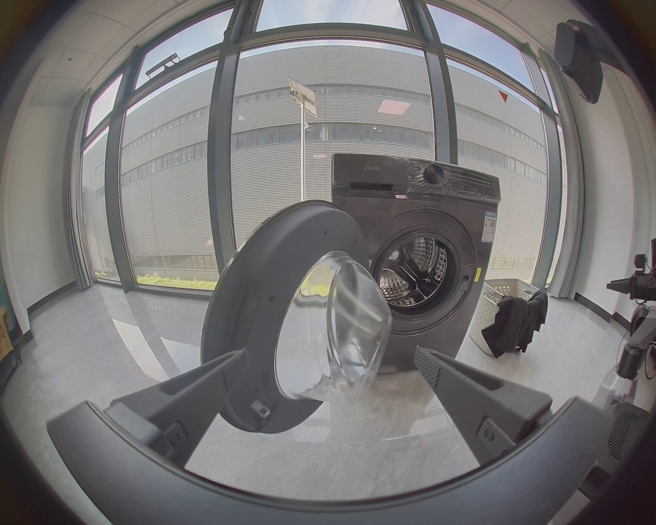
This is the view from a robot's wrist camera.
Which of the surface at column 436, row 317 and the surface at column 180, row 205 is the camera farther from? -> The surface at column 180, row 205
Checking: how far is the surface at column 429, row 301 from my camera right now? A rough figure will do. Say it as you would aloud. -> Sixty-three centimetres
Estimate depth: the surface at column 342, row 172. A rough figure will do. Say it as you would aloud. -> Forty-five centimetres
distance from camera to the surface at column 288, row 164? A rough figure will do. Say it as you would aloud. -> One hundred four centimetres
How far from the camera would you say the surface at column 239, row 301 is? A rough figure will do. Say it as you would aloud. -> Seventeen centimetres
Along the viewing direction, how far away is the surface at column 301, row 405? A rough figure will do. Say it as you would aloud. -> Twenty-six centimetres
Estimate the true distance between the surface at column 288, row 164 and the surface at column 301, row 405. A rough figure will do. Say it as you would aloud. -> One hundred nineteen centimetres
